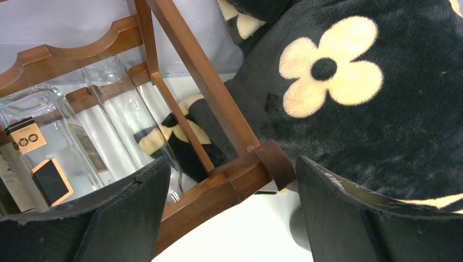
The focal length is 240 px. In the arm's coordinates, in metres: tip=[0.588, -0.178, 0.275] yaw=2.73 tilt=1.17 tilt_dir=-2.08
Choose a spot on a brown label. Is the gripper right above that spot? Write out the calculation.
Brown label: pixel (23, 132)
Going straight down, the gripper lands at: (200, 183)
Offset right in the picture ≈ -0.211 m
Offset up in the picture ≈ 0.050 m
Picture right, in the arm's axes = (cos(yaw), sin(yaw)) = (cos(2.73), sin(2.73)) = (-0.916, 0.400)
Picture up, in the arm's axes = (-sin(yaw), cos(yaw)) = (-0.400, -0.916)
Move = offset right × picture right + offset up × picture up = -0.211 × (-0.916, 0.400) + 0.050 × (-0.400, -0.916) = (0.173, -0.130) m
New position = tip + move = (0.588, -0.178) + (0.173, -0.130) = (0.761, -0.308) m
Length of the move = √(0.173² + (-0.130)²) = 0.216 m
Lined up (within 0.02 m)? 0.216 ≥ 0.02, so no
